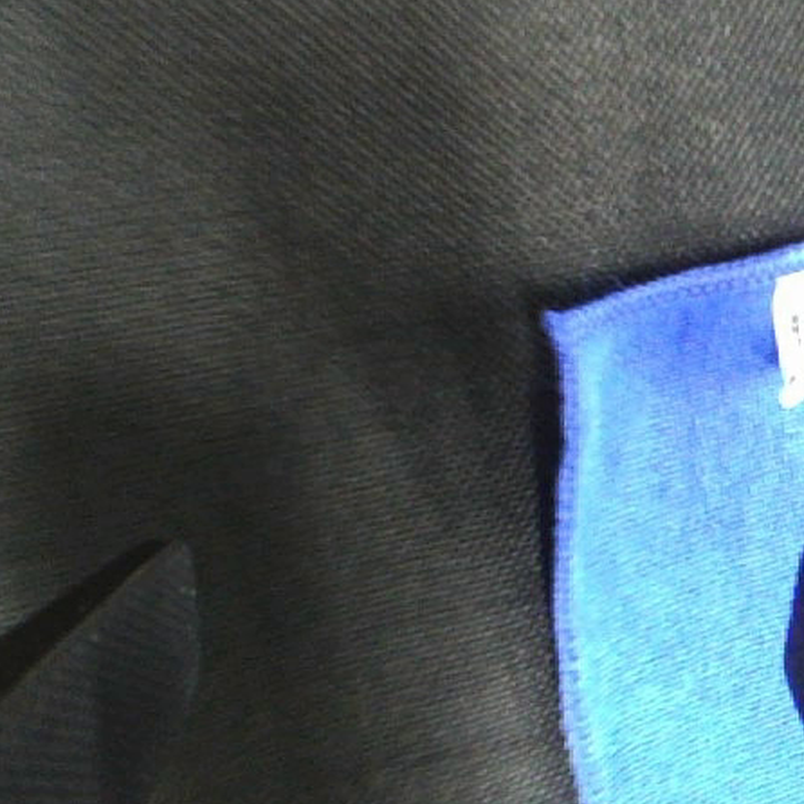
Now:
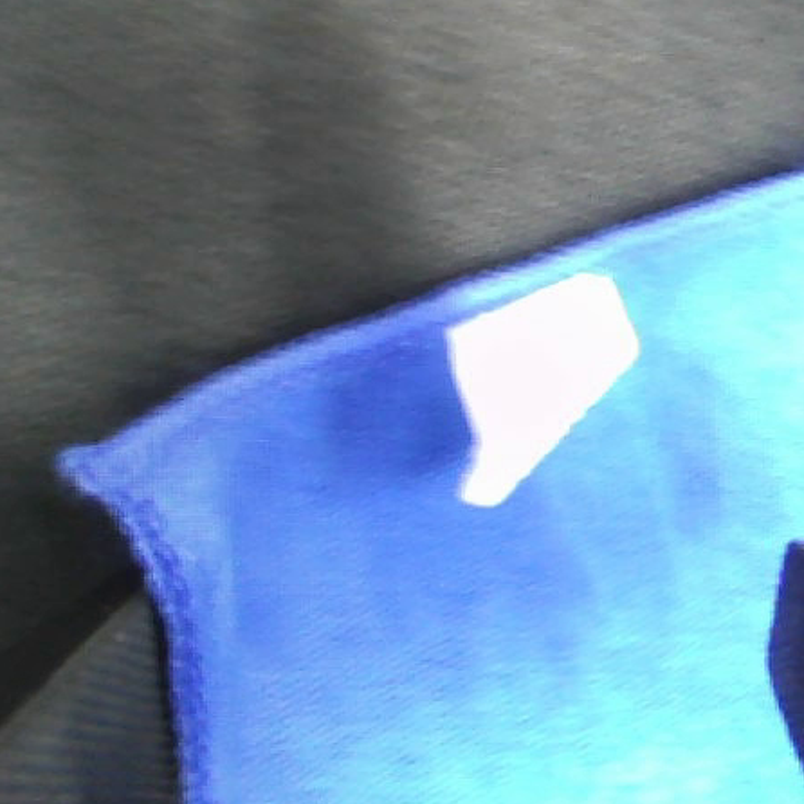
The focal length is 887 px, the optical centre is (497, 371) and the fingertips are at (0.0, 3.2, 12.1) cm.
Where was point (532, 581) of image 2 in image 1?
[792, 471]
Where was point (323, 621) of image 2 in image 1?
[644, 472]
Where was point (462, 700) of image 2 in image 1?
[729, 552]
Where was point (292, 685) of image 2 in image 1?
[621, 514]
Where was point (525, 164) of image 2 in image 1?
out of view
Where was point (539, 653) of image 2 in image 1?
[789, 526]
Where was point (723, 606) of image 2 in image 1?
out of view
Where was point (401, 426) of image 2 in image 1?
[720, 343]
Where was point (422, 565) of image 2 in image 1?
[717, 447]
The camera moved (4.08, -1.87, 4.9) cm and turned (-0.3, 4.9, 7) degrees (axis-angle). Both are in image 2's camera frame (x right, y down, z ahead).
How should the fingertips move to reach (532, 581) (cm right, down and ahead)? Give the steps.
Same point in image 1: (792, 471)
Lens distortion: small
Without the rotation = (792, 471) rotated by (0.3, -4.9, -7) degrees = (719, 433)
Parallax in x = 719 - 532 = 187 px
Pixels from centre = 719 - 497 = 222 px
Depth = (focal length * move right - pixels from centre * move ahead) / parallax = (887 * 4.08 - 222 * 4.9) / 187 = (3618.96 - 1087.8) / 187 = 2531.16 / 187 = 13.5 cm
Right of the camera = (x - centre x) * depth / focal length = (532 - 497) * 13.5 / 887 = 0.5 cm
Down from the camera = (y - centre y) * depth / focal length = (581 - 371) * 13.5 / 887 = 3.2 cm
Offset = (right, down, depth) - fingertips = (0.5, 3.2, 13.5) - (0.0, 3.2, 12.1) = (0.5, 0.0, 1.4) cm
Between the fingers? maybe
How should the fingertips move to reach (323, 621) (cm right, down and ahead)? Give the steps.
Same point in image 1: (644, 472)
Lens distortion: small
Without the rotation = (644, 472) rotated by (0.3, -4.9, -7) degrees = (578, 452)
Parallax in x = 578 - 323 = 255 px
Pixels from centre = 578 - 497 = 81 px
Depth = (focal length * move right - pixels from centre * move ahead) / parallax = (887 * 4.08 - 81 * 4.9) / 255 = (3618.96 - 396.9) / 255 = 3222.06 / 255 = 12.6 cm
Right of the camera = (x - centre x) * depth / focal length = (323 - 497) * 12.6 / 887 = -2.5 cm
Down from the camera = (y - centre y) * depth / focal length = (621 - 371) * 12.6 / 887 = 3.6 cm
Offset = (right, down, depth) - fingertips = (-2.5, 3.6, 12.6) - (0.0, 3.2, 12.1) = (-2.5, 0.4, 0.5) cm
Between the fingers? maybe
